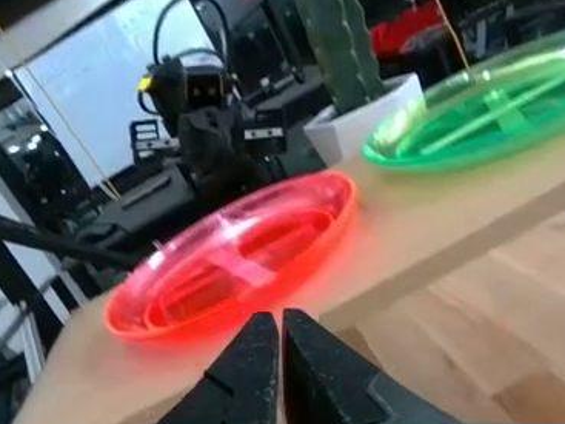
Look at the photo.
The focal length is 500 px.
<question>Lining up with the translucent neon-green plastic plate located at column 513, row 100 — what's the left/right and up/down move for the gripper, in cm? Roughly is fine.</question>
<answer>16 to the right / 3 up</answer>
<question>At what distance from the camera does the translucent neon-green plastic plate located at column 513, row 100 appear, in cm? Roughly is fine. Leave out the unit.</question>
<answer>29</answer>
